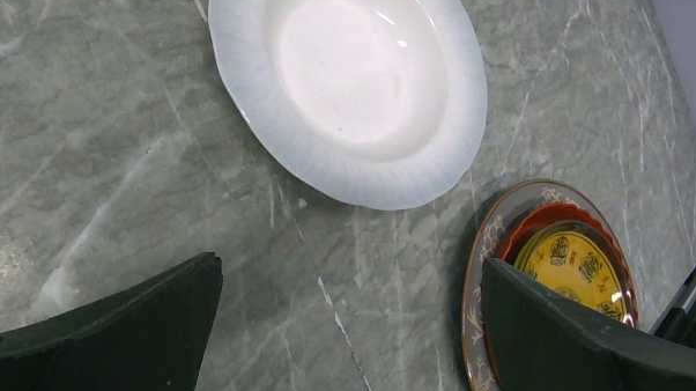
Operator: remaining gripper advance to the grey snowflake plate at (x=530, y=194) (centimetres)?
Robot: approx. 14.4 centimetres
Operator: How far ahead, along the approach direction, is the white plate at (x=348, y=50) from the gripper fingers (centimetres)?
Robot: approx. 17.4 centimetres
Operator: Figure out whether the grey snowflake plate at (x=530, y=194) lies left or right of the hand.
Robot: right
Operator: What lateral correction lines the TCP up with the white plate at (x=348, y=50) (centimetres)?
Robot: left by 0.9 centimetres
